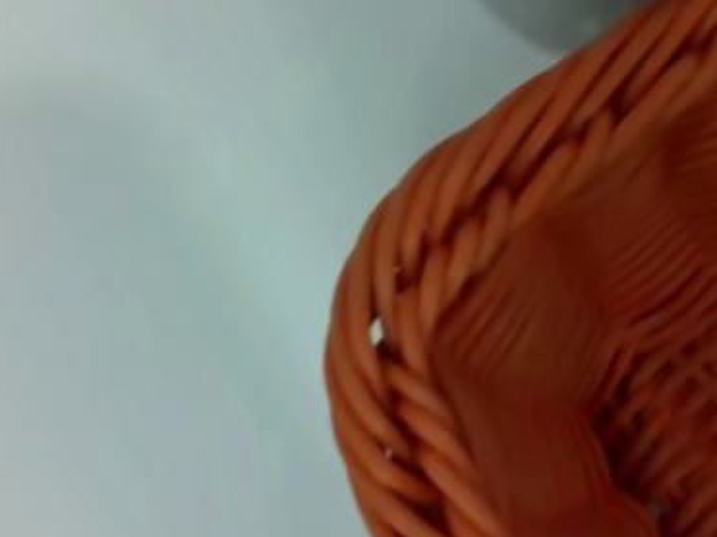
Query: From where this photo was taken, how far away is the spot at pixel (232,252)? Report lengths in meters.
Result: 0.264 meters
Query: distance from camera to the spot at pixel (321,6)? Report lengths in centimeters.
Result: 26.0 centimeters
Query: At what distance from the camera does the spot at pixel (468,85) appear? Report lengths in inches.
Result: 10.0 inches
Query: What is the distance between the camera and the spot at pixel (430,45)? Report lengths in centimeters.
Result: 25.5 centimeters
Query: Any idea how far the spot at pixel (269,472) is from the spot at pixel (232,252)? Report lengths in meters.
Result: 0.051 meters
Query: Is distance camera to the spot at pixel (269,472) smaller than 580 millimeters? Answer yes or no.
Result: Yes
